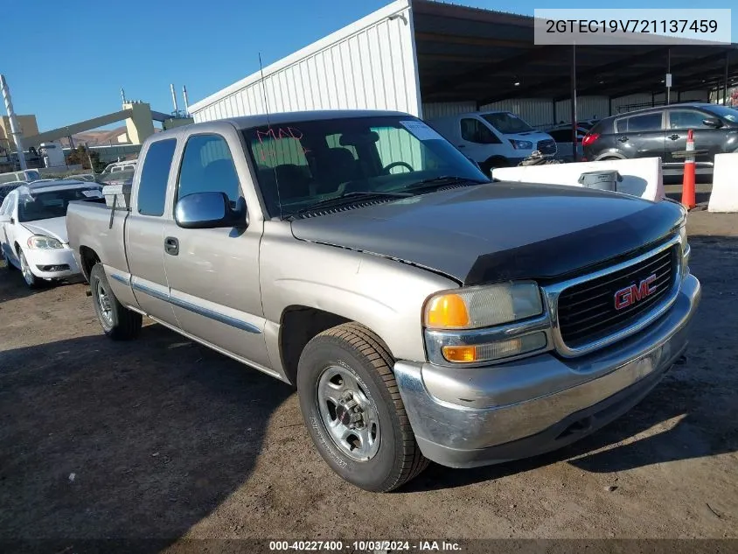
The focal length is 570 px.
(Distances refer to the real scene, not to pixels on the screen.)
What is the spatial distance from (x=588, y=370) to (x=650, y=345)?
436 mm

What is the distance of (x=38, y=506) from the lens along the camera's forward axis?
2.94 metres

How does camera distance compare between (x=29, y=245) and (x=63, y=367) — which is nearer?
(x=63, y=367)

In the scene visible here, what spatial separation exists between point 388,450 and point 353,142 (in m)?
1.97

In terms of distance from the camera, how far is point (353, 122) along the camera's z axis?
376cm

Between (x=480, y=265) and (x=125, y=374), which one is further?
(x=125, y=374)

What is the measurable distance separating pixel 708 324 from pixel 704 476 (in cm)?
209

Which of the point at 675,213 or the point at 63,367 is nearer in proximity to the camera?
the point at 675,213

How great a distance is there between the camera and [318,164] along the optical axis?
133 inches

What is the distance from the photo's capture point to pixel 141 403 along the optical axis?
13.5 feet

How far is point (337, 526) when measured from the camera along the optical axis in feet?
8.34

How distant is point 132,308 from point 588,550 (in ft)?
13.2

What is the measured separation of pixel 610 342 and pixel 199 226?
211cm

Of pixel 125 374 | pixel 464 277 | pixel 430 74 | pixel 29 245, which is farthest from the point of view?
pixel 430 74

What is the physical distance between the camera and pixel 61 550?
2.58 m

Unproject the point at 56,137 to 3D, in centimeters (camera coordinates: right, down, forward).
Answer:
(-3165, -1407, 5752)

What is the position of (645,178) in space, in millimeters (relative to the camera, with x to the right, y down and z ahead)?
(3792, -1353, 7779)

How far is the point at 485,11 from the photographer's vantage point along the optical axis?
43.1 feet

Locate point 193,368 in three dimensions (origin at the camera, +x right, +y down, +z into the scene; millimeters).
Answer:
(-1451, 753, 4700)

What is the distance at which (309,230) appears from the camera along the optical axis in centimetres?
284

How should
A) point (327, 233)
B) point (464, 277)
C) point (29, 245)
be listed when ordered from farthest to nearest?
1. point (29, 245)
2. point (327, 233)
3. point (464, 277)

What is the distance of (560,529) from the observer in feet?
7.79

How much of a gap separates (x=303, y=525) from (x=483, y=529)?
31.7 inches
